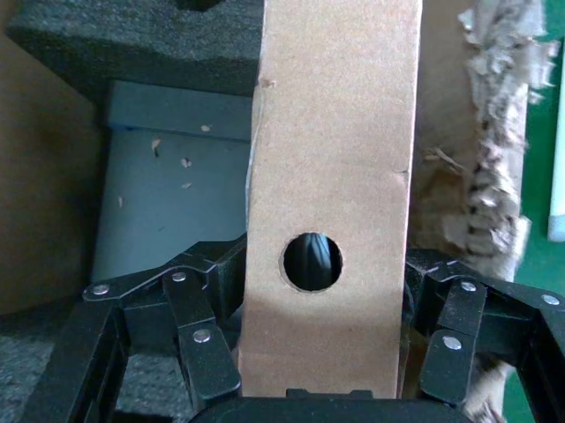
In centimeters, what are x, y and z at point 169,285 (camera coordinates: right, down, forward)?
(-3.1, 2.1, 10.6)

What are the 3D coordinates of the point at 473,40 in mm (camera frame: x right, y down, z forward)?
(77, -69, 153)

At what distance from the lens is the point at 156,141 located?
36.6 cm

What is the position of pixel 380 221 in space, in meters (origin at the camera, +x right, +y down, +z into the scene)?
(0.030, 0.003, 0.117)

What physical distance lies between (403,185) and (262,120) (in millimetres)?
48

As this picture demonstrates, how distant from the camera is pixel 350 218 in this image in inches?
4.63

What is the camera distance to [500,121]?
141 mm

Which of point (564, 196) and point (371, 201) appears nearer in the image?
point (371, 201)

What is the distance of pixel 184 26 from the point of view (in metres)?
0.274

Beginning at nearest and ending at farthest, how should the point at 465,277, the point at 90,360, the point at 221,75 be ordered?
1. the point at 90,360
2. the point at 465,277
3. the point at 221,75

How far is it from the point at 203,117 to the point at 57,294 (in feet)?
0.693

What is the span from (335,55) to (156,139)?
28.3 cm

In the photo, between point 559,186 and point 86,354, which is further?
point 559,186

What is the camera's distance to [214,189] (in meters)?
0.368

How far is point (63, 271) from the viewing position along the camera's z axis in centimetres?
35.7

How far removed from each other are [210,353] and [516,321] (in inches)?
3.10

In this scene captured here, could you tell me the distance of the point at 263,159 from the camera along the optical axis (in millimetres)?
120

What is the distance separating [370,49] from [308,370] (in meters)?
0.101

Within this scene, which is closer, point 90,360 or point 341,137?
point 90,360

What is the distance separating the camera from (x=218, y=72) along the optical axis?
29.8cm

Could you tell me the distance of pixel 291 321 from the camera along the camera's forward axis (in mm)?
119

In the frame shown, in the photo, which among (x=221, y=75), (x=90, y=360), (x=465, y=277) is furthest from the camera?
(x=221, y=75)
